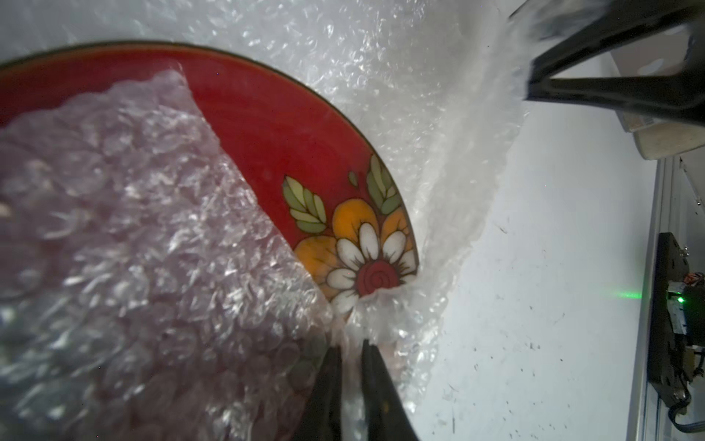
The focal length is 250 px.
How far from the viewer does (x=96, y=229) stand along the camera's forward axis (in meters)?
0.06

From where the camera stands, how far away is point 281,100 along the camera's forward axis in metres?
0.10

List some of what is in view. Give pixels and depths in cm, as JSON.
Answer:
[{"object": "wrap", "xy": [125, 237], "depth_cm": 6.7}, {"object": "dark red plate", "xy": [275, 125], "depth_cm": 10.4}]

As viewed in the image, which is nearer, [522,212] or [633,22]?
[633,22]

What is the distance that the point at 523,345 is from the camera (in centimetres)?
18.4

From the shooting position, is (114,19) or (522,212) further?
(522,212)

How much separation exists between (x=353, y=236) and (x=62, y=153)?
95mm

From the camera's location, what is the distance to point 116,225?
2.61 inches

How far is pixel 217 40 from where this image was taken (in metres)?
0.11

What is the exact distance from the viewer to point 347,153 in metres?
0.12

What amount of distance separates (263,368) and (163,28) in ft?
0.42

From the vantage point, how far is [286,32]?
12.6 centimetres

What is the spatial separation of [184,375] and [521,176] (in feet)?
0.84

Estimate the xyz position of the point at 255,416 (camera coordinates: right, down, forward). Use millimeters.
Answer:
(-32, 62, 82)

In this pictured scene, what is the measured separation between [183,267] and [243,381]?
4.1 cm

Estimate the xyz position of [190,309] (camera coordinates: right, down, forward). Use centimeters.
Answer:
(-5.0, 2.7, 7.7)

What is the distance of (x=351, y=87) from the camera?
0.14 meters

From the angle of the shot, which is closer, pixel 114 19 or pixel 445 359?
pixel 114 19
